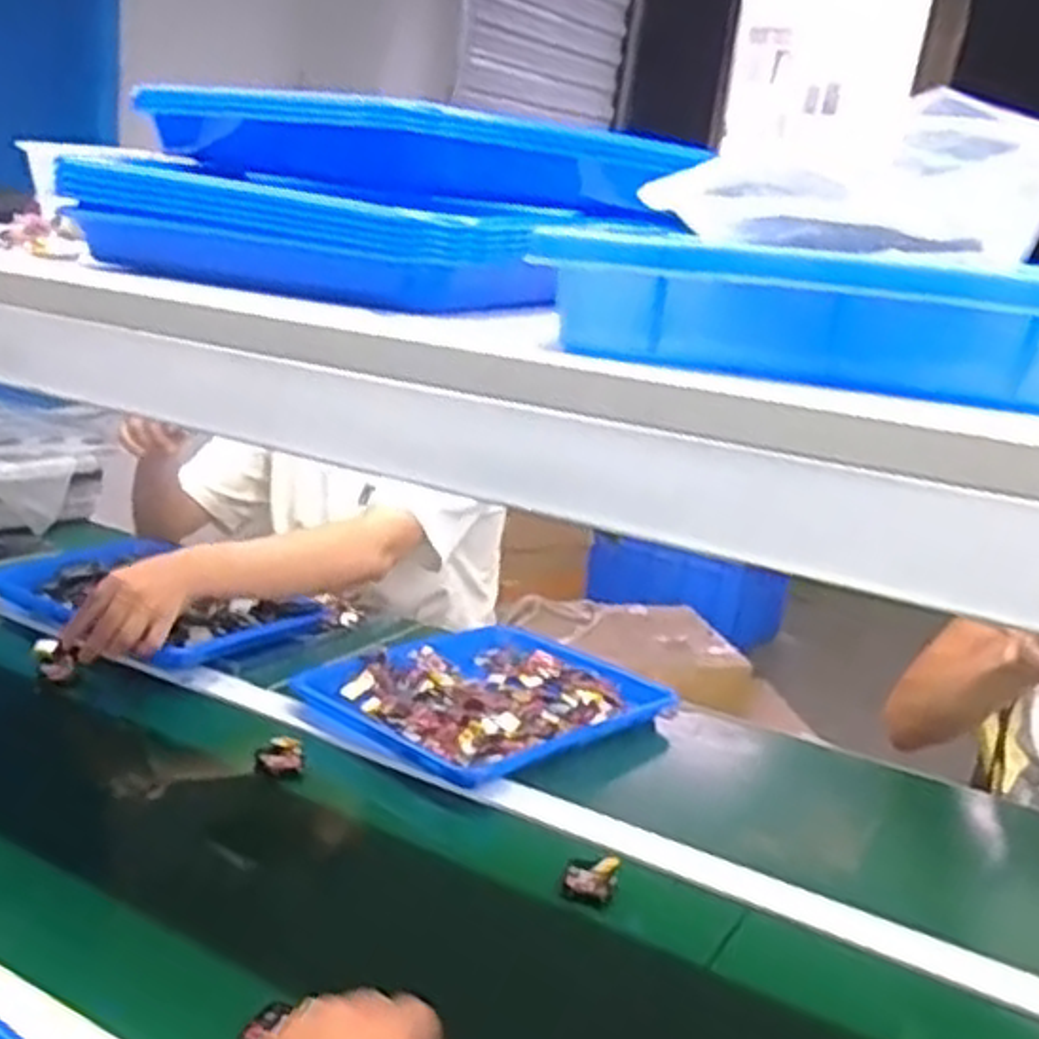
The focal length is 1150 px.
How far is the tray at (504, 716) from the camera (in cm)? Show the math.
Opposite edges: (287, 686), (674, 708)
Real size ≈ 38.5 cm
Size in the image = √((674 - 287)² + (708 - 686)²) = 388 px
Distance from the camera = focal length · real size / size in the image = 1150 · 38.5 / 388 = 114.1 cm
